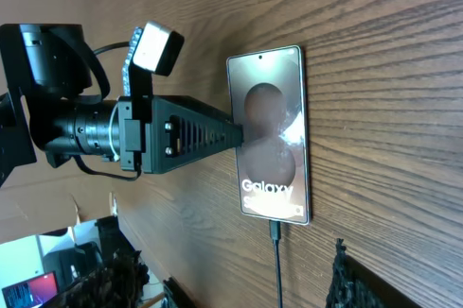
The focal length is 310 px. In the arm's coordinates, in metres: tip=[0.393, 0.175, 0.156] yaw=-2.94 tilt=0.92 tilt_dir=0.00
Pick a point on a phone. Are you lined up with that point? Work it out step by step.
Phone: pixel (266, 87)
Spot straight below the gripper: (445, 170)
Gap right in the image ≈ -0.158 m
Gap up in the image ≈ 0.046 m
Image right, in the arm's axes = (cos(yaw), sin(yaw)) = (cos(-2.94), sin(-2.94)) = (-0.980, -0.200)
Image up, in the arm's axes = (-sin(yaw), cos(yaw)) = (0.200, -0.980)
Move = gap right * image right + gap up * image up = -0.158 * (-0.980, -0.200) + 0.046 * (0.200, -0.980) = (0.164, -0.013) m
Goal = tip + move = (0.393, 0.175) + (0.164, -0.013) = (0.557, 0.162) m
Length of the move = sqrt(0.164^2 + (-0.013)^2) = 0.165 m
Lined up (within 0.02 m)? 0.165 >= 0.02, so no
